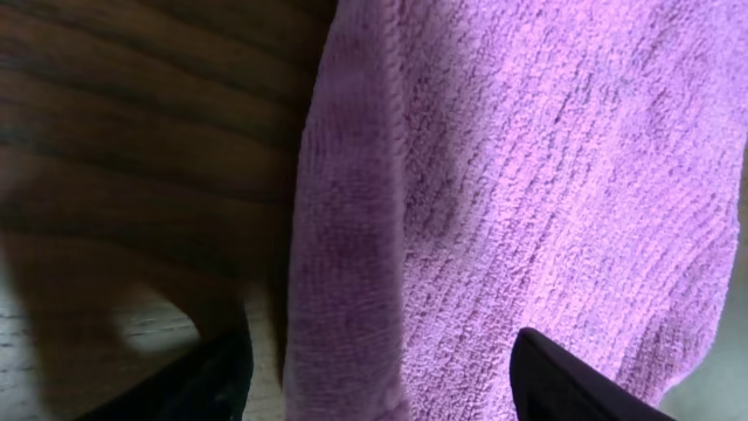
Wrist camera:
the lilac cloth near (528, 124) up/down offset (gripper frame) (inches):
up by 1.6
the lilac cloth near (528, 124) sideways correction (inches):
right by 2.1
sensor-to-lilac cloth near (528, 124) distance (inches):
5.2
